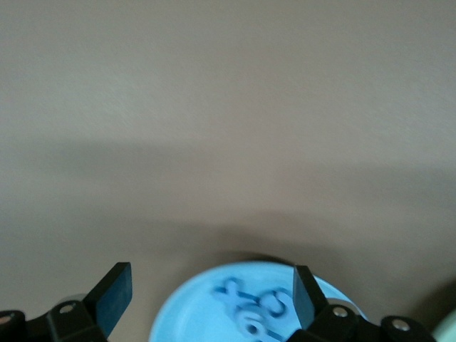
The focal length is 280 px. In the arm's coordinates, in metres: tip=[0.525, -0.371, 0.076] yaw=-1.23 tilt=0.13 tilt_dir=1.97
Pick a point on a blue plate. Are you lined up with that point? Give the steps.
Blue plate: at (239, 302)
Spot straight below the gripper: (230, 235)
Error right in the picture ≈ 0.008 m
Error up in the picture ≈ -0.059 m
Picture right, in the arm's axes = (cos(yaw), sin(yaw)) = (cos(-1.23), sin(-1.23)) = (0.334, -0.942)
Picture up, in the arm's axes = (-sin(yaw), cos(yaw)) = (0.942, 0.334)
Move = error right · picture right + error up · picture up = 0.008 · (0.334, -0.942) + (-0.059) · (0.942, 0.334) = (-0.053, -0.027) m
Target = tip + move = (0.525, -0.371) + (-0.053, -0.027) = (0.472, -0.398) m
Length of the move = √((-0.053)² + (-0.027)²) = 0.059 m
Lined up (within 0.02 m)? 0.059 ≥ 0.02, so no
